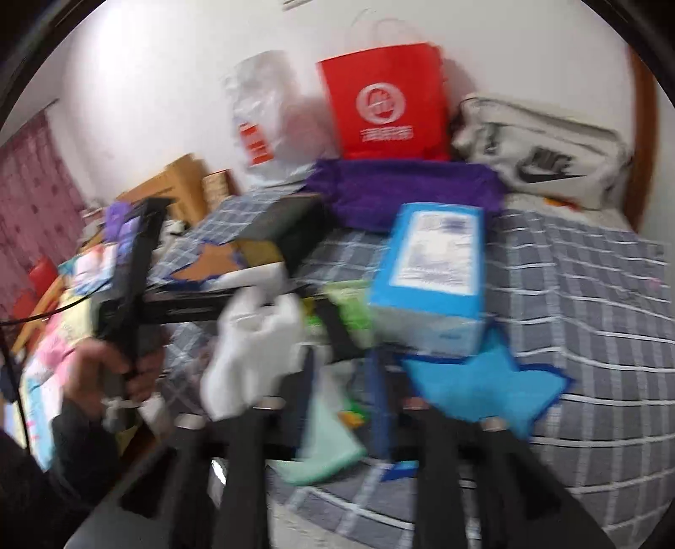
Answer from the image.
> From where this photo was taken, how far away is the spot at pixel (347,217)?
0.363 m
> From where this photo was taken, how far away is the spot at pixel (295,116)?
0.457 m
> From where this photo was taken, how far away is the spot at pixel (325,482)?
0.154 m
> From where this photo was taken, how far away is the spot at pixel (157,370)?
0.199 m
> From where this photo was taken, how far away is the spot at pixel (199,112)?
0.703 m
> From where this photo was taken, how far away is the spot at pixel (500,385)?
0.172 m
> Find the distance between the spot at pixel (513,360) and the camera.
0.184 m
> Any idea how far the spot at pixel (157,370) is from the spot at pixel (325,482)?
0.186 m
